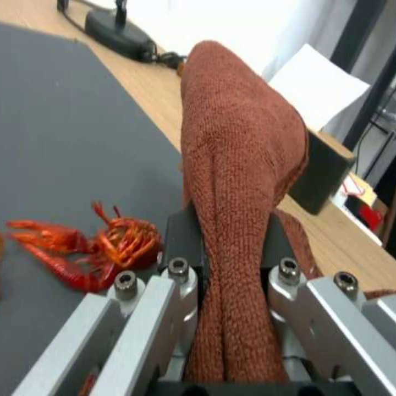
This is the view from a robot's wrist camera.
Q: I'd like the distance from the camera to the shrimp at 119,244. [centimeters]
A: approx. 18.3 cm
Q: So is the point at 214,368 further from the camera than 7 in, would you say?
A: no
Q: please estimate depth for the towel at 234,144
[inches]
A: approx. 4.7 in
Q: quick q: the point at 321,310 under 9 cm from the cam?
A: yes
